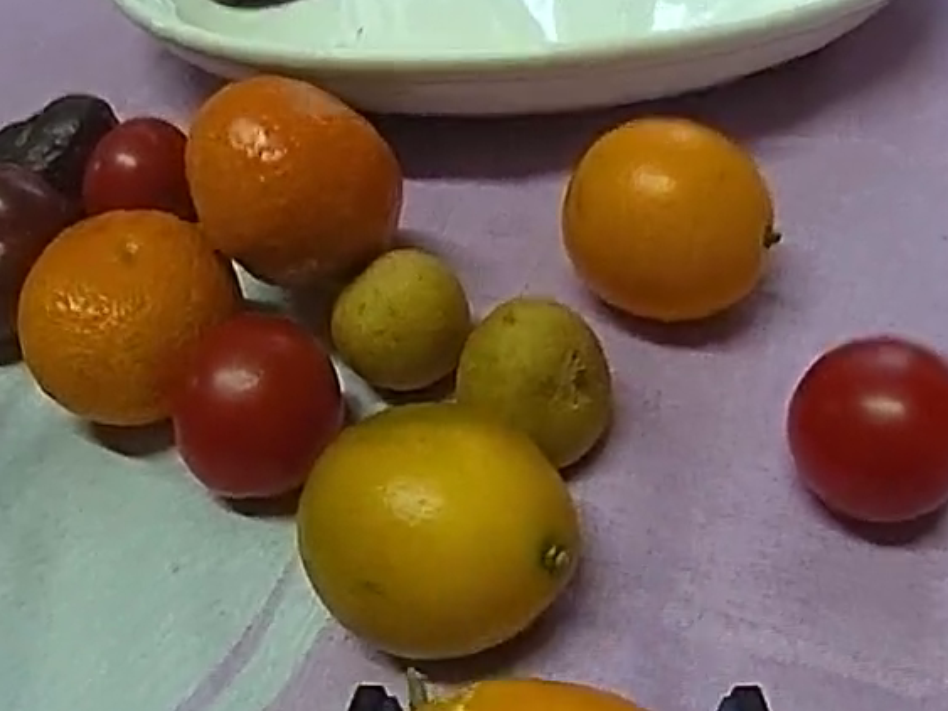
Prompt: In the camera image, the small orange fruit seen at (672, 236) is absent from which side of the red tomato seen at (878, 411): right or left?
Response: right

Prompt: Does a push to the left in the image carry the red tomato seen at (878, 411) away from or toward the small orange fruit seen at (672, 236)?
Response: toward

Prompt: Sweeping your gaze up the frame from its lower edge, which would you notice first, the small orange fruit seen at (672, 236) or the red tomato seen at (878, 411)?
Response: the red tomato

